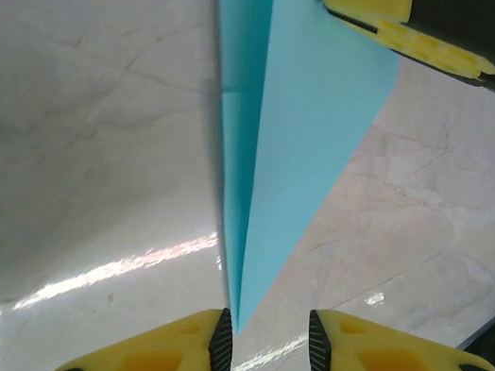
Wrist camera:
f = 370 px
Question: Looking at the image, is the paper at pixel (327,77) situated on the gripper's left or right?
Answer: right

Question: Approach-axis distance from fingertips to the paper at pixel (327,77), please. A rough figure will do. Spell it out.
Answer: nine centimetres

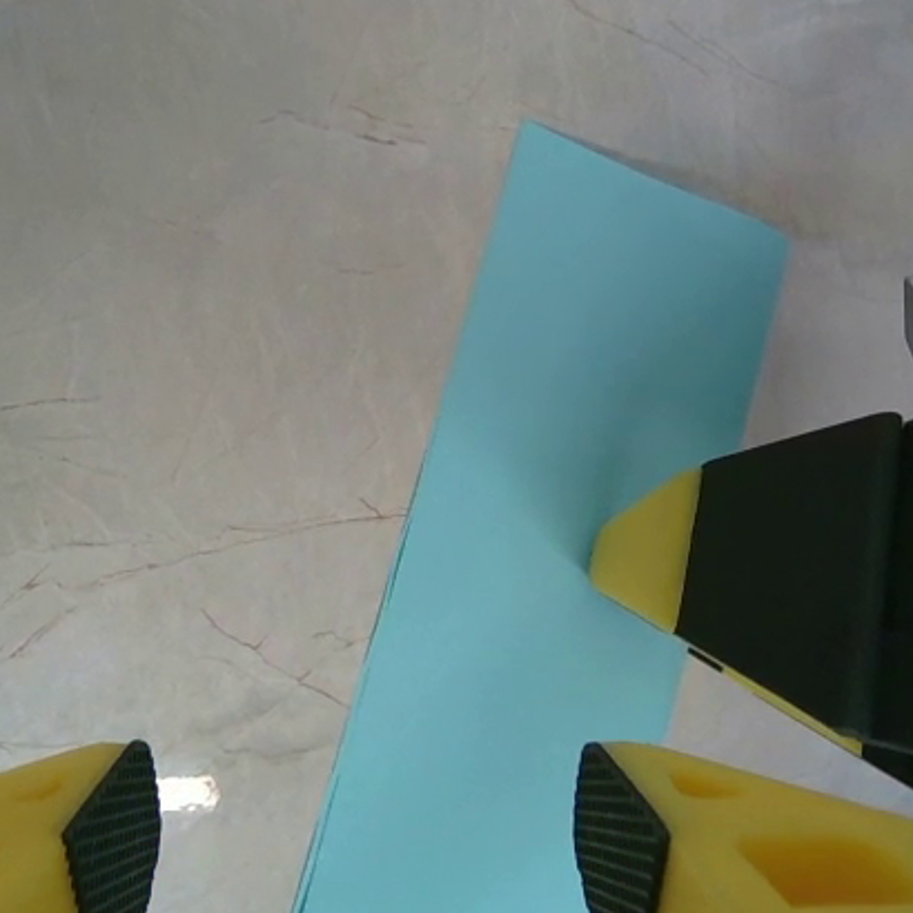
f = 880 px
Question: Looking at the image, is the paper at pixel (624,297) situated on the gripper's left or right?
Answer: right

Question: Approach-axis distance from fingertips to the paper, please. A rough figure will do. Spell it out.
Answer: sixteen centimetres

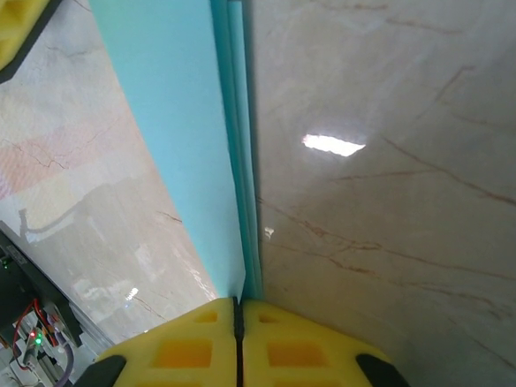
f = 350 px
Question: Looking at the image, is the teal paper at pixel (155,19) situated on the gripper's left or right?
Answer: left

